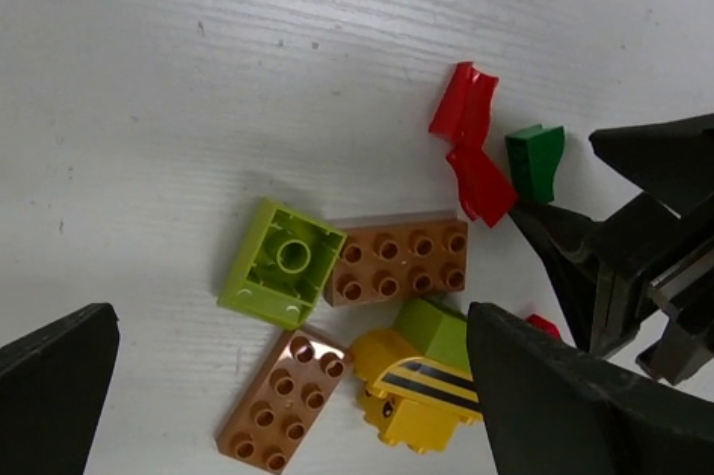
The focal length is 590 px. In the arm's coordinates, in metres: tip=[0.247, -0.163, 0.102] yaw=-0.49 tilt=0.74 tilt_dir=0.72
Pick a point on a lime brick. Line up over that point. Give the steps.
Lime brick: at (281, 260)
Where the gripper would land: (224, 247)
Gap right in the picture ≈ 0.020 m
Gap up in the picture ≈ -0.003 m
Picture right, in the arm's axes = (cos(yaw), sin(yaw)) = (cos(-0.49), sin(-0.49)) = (0.882, -0.471)
Picture up, in the arm's axes = (-sin(yaw), cos(yaw)) = (0.471, 0.882)
Move = gap right × picture right + gap up × picture up = 0.020 × (0.882, -0.471) + (-0.003) × (0.471, 0.882) = (0.016, -0.012) m
New position = tip + move = (0.247, -0.163) + (0.016, -0.012) = (0.263, -0.175) m
Distance to move = √(0.016² + (-0.012)²) = 0.02000 m
Lined up before the move (within 0.02 m)? 0.02000 ≥ 0.02, so no
